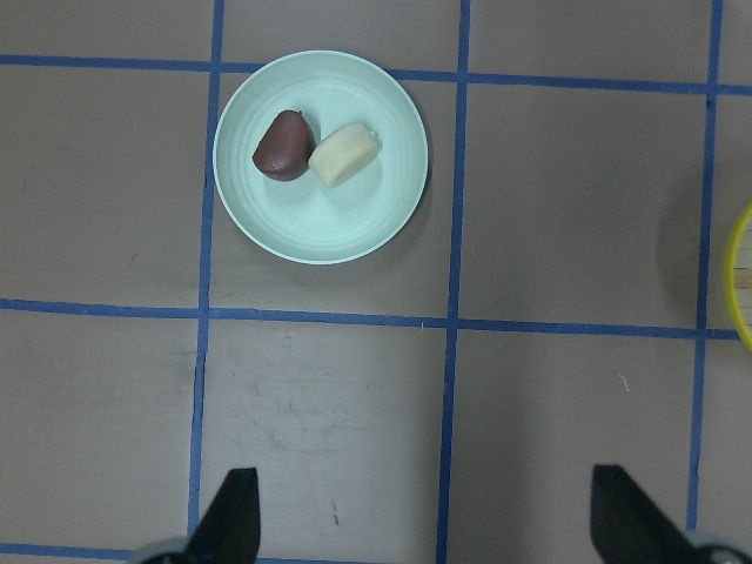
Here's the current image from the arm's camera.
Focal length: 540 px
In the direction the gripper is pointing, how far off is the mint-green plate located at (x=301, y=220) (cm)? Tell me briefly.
Looks like 37.6 centimetres.
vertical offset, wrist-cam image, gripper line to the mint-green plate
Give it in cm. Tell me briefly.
Just 8.0 centimetres up.
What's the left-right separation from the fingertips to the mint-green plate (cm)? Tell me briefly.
Close to 8.8 centimetres to the left.
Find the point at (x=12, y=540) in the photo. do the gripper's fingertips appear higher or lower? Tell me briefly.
In the photo, the gripper's fingertips appear higher than the point at (x=12, y=540).
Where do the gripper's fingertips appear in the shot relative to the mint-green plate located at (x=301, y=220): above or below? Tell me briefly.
In the shot, the gripper's fingertips are below the mint-green plate located at (x=301, y=220).
